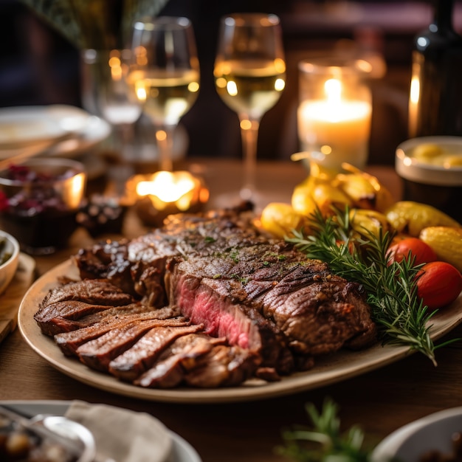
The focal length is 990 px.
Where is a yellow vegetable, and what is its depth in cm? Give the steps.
Location: (416, 217)
Edge pixels: (385, 214), (460, 224)
Apparent span = sqrt((460 - 385)**2 + (224 - 214)**2) = 76 px
Real span ~ 6.8 cm
Depth = focal length * real span / apparent span = 990 * 6.8 / 76 = 88.6 cm
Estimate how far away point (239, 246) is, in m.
0.84
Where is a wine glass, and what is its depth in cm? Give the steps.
Location: (250, 78)
Edge pixels: (249, 199), (250, 13)
Apparent span = sqrt((250 - 249)**2 + (199 - 13)**2) = 186 px
Real span ~ 20.6 cm
Depth = focal length * real span / apparent span = 990 * 20.6 / 186 = 109.6 cm
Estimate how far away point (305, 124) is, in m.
1.15
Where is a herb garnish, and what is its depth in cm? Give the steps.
Location: (373, 277)
Edge pixels: (314, 214), (438, 347)
Apparent span = sqrt((438 - 314)**2 + (347 - 214)**2) = 182 px
Real span ~ 14.7 cm
Depth = focal length * real span / apparent span = 990 * 14.7 / 182 = 80.0 cm
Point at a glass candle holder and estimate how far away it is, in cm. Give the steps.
Location: (334, 112)
Edge pixels: (327, 57), (340, 170)
Apparent span = sqrt((340 - 327)**2 + (170 - 57)**2) = 114 px
Real span ~ 13.0 cm
Depth = focal length * real span / apparent span = 990 * 13.0 / 114 = 112.9 cm
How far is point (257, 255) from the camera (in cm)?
81.8
